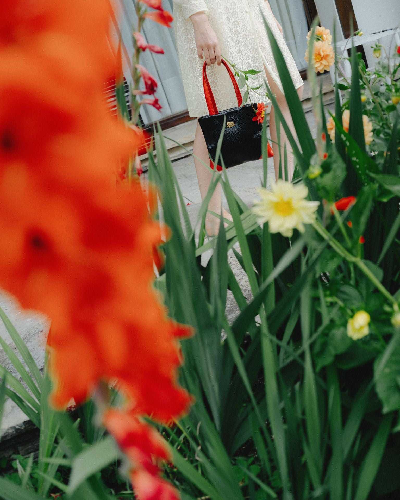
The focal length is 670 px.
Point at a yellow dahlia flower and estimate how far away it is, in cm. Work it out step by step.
Pixel: (285, 208)
Edge pixels: (254, 203), (315, 212)
Span in pixels = √((315 − 254)² + (212 − 203)²) = 62 px
Real span ≈ 10.3 cm
Distance = focal length × real span / span in pixels = 670 × 10.3 / 62 = 111.3 cm
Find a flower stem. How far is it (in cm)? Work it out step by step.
Pixel: (353, 260)
Edge pixels: (313, 223), (396, 302)
Span in pixels = √((396 − 313)² + (302 − 223)²) = 115 px
Real span ≈ 19.7 cm
Distance = focal length × real span / span in pixels = 670 × 19.7 / 115 = 114.8 cm
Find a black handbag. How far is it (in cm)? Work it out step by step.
Pixel: (234, 129)
Edge pixels: (204, 62), (245, 161)
Span in pixels = √((245 − 204)² + (161 − 62)²) = 107 px
Real span ≈ 37.2 cm
Distance = focal length × real span / span in pixels = 670 × 37.2 / 107 = 232.9 cm
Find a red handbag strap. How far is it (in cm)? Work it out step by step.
Pixel: (210, 92)
Edge pixels: (212, 114), (224, 61)
Span in pixels = √((224 − 212)² + (114 − 61)²) = 54 px
Real span ≈ 18.6 cm
Distance = focal length × real span / span in pixels = 670 × 18.6 / 54 = 230.8 cm
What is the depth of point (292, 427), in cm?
115.6
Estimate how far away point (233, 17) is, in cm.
226.3
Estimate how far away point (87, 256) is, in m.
0.844
